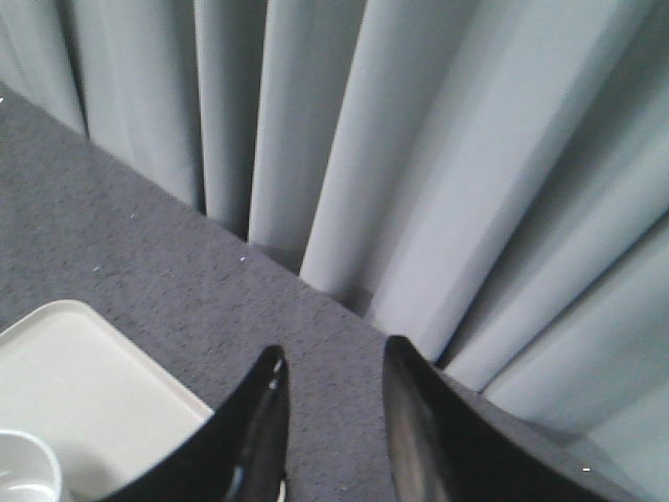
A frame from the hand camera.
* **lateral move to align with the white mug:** Left 24 cm.
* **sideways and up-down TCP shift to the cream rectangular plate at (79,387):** Left 23 cm and down 22 cm.
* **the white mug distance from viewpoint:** 41 cm.
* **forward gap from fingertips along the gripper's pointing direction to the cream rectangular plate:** 29 cm.
